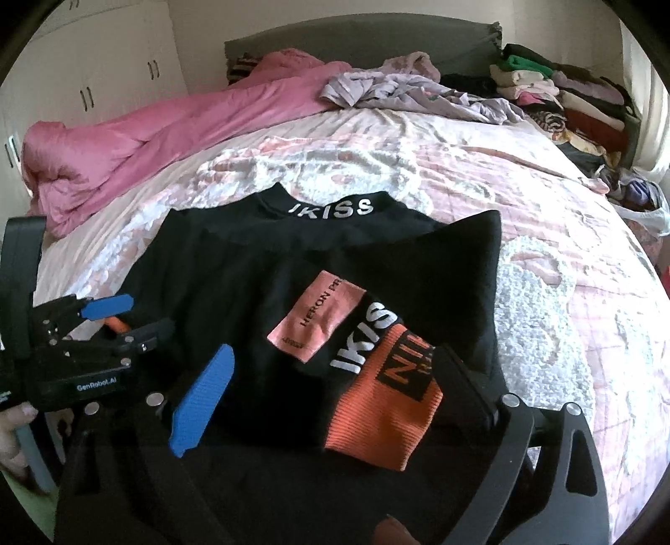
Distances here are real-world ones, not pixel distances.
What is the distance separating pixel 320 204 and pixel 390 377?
224 mm

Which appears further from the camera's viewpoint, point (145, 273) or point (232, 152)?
point (232, 152)

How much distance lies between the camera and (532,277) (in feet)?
0.625

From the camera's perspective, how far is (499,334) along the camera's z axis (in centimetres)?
16.4

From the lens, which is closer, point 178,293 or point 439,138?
point 178,293

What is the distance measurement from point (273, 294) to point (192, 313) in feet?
0.228

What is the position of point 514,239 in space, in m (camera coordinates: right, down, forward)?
(0.199, -0.039, 0.229)

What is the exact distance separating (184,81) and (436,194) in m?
3.003

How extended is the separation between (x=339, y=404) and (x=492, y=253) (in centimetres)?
15.1

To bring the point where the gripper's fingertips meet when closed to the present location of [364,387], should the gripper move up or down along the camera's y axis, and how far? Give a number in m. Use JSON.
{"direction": "down", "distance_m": 0.028}

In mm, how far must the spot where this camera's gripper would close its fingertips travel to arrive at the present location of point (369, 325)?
41

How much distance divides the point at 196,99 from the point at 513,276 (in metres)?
1.221

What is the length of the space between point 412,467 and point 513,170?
0.485 m

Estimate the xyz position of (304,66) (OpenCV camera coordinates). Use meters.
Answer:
(-0.174, -1.279, 1.188)

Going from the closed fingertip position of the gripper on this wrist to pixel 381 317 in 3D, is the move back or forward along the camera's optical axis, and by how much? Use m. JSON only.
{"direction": "forward", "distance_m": 0.032}

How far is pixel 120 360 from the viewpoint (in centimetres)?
11.2

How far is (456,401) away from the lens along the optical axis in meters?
0.078

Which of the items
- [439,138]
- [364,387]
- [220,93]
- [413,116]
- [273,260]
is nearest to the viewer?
[364,387]

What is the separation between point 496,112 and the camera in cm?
57.9

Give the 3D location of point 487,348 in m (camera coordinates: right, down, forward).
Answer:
(0.098, 0.046, 0.137)

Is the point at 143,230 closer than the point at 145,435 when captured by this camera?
No

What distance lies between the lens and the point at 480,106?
58.7 centimetres

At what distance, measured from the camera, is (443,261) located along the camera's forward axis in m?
0.184

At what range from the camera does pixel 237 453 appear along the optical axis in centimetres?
11.8

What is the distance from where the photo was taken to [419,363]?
0.136 m

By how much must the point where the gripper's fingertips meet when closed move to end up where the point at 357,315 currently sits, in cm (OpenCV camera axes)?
(1.6, -0.9, 4.4)

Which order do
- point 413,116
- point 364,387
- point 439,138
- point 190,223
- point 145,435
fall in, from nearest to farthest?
point 145,435 < point 364,387 < point 190,223 < point 439,138 < point 413,116
